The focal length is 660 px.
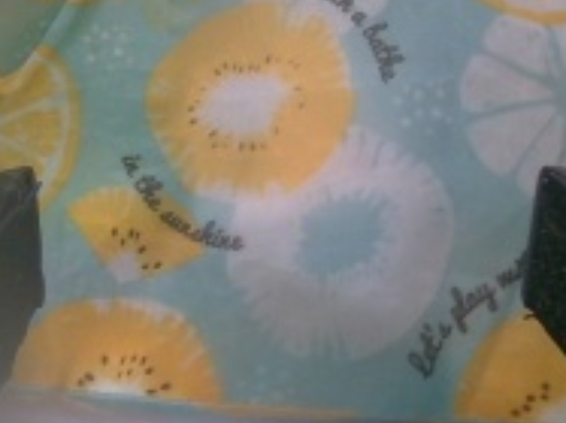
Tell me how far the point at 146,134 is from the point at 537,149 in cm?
7.7

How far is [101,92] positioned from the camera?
0.464ft

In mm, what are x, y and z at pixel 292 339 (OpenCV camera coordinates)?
(1, 27, 140)

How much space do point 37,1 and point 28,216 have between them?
70 millimetres

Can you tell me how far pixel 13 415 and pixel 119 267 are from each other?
47 millimetres

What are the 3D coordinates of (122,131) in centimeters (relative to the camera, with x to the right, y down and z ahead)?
(-3.5, -1.8, 14.1)

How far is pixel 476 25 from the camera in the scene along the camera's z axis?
125mm

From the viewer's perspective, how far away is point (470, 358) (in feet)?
0.397

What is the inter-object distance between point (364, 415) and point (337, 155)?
2.20 inches

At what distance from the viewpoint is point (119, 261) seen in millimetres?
144

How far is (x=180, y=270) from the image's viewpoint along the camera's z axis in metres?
0.145

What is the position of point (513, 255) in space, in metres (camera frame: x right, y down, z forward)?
(0.040, 0.007, 0.121)

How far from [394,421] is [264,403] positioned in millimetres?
29

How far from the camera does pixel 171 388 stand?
0.147m

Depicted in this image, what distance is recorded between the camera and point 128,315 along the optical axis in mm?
143

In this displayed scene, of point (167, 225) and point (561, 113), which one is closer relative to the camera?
point (561, 113)

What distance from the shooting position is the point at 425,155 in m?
0.125

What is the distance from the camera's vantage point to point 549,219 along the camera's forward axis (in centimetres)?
9.7

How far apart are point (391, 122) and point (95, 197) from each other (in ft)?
0.213
